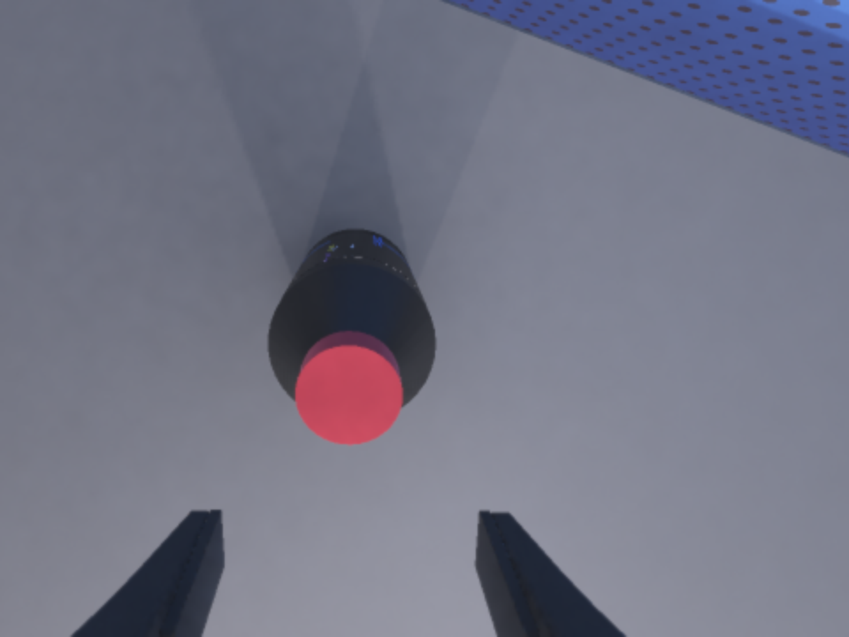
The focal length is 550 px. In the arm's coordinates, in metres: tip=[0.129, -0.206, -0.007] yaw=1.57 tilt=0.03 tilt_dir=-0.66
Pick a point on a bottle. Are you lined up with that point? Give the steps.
Bottle: pixel (352, 315)
Where the gripper would land: (354, 414)
Offset right in the image ~ -0.001 m
Offset up in the image ~ 0.023 m
Image right, in the arm's axes = (cos(yaw), sin(yaw)) = (cos(1.57), sin(1.57)) = (0.001, 1.000)
Image up, in the arm's axes = (-sin(yaw), cos(yaw)) = (-1.000, 0.001)
Move = offset right * image right + offset up * image up = -0.001 * (0.001, 1.000) + 0.023 * (-1.000, 0.001) = (-0.023, -0.001) m
Target = tip + move = (0.129, -0.206) + (-0.023, -0.001) = (0.106, -0.207) m
Length of the move = sqrt((-0.023)**2 + (-0.001)**2) = 0.023 m
Lined up (within 0.02 m)? 0.023 >= 0.02, so no
